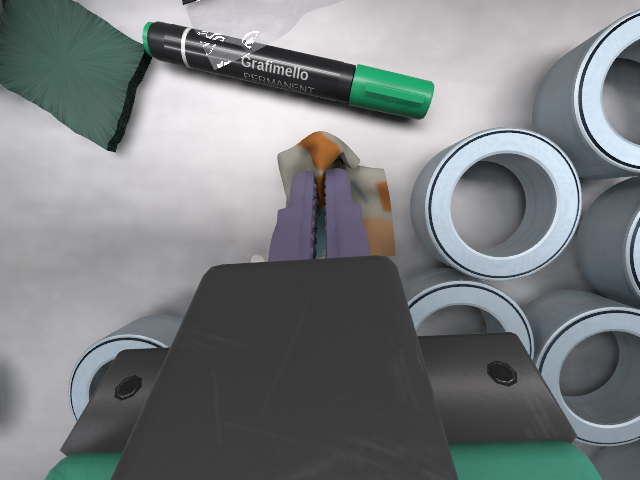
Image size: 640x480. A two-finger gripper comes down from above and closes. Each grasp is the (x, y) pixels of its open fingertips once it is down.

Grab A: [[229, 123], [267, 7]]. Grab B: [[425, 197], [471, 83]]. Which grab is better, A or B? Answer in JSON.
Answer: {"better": "A", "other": "misses"}

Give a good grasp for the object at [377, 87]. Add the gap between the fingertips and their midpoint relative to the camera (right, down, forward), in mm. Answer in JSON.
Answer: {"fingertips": [[280, 115], [297, 34]], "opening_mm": 40, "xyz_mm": [-16, -84, 164]}

